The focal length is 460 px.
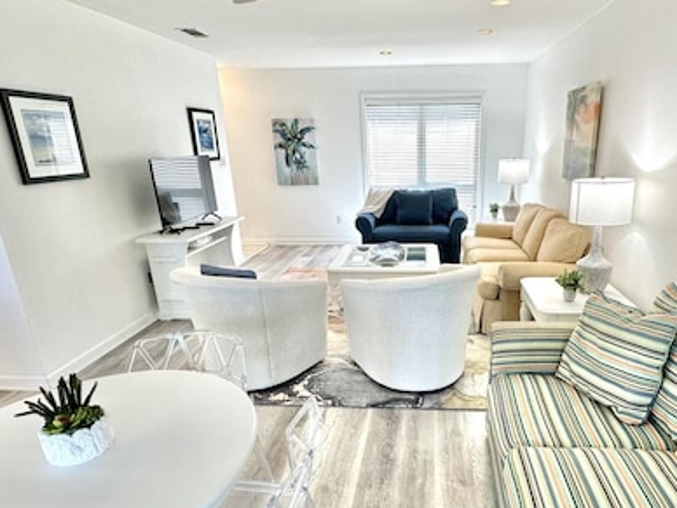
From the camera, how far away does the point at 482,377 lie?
9.23 feet

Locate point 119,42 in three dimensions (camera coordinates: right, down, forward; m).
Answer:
(-1.69, -1.65, 4.17)

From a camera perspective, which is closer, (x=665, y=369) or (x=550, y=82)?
(x=665, y=369)

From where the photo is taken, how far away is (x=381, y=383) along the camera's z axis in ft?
9.16

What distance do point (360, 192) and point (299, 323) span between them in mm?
4134

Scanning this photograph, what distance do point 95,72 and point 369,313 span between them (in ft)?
9.32

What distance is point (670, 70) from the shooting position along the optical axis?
2.30 meters

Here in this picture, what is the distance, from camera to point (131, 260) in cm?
413

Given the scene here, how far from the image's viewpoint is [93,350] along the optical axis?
142 inches

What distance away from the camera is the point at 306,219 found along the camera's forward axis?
7.04 m

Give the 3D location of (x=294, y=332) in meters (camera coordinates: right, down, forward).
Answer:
(-0.25, 0.50, 2.87)

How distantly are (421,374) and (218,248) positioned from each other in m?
3.10

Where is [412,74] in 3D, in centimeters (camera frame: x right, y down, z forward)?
(106, -238, 636)

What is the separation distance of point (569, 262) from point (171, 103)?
3980 mm

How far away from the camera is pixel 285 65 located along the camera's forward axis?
6405 mm

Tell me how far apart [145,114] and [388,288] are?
10.2ft

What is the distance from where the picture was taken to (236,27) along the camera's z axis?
13.7ft

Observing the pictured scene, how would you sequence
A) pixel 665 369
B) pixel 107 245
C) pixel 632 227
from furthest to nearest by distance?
pixel 107 245, pixel 632 227, pixel 665 369

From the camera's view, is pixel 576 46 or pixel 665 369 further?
pixel 576 46

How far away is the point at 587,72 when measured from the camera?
12.1 ft

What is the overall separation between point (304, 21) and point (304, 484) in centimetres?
367

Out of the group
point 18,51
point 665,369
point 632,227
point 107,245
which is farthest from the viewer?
point 107,245

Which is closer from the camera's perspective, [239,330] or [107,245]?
[239,330]
